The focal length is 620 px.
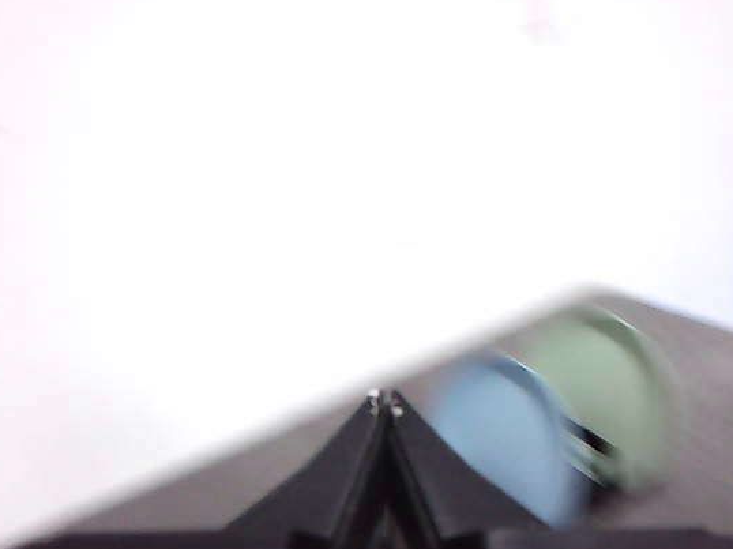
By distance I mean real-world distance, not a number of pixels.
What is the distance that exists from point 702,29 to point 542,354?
0.841 meters

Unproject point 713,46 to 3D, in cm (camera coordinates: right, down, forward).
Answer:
(69.7, -45.8, 123.9)

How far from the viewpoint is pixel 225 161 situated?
0.795m

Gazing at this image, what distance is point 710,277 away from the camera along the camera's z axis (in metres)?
1.487

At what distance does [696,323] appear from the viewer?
1058mm

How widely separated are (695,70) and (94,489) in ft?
4.230

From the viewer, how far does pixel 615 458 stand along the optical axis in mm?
695

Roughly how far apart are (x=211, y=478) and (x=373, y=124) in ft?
1.786

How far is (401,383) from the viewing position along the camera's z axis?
1026mm

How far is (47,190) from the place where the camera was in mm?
703

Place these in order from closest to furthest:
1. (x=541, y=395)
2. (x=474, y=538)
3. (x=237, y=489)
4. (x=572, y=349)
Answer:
(x=474, y=538), (x=541, y=395), (x=572, y=349), (x=237, y=489)

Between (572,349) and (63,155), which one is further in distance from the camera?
(572,349)

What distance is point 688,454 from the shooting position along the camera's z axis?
29.98 inches

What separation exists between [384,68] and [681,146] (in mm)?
747

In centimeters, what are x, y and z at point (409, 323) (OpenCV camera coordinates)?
(7.2, 8.3, 103.4)

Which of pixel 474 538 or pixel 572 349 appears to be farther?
pixel 572 349

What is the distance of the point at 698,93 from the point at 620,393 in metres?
0.833

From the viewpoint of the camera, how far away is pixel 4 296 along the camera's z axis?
708 mm

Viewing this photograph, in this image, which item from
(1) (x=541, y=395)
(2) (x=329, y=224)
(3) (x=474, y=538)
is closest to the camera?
(3) (x=474, y=538)

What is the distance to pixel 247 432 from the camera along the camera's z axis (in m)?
0.921

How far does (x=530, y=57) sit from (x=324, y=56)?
0.367 metres

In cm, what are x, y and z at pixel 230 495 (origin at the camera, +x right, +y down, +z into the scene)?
(-17.7, 29.0, 81.4)

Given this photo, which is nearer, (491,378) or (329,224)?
(491,378)
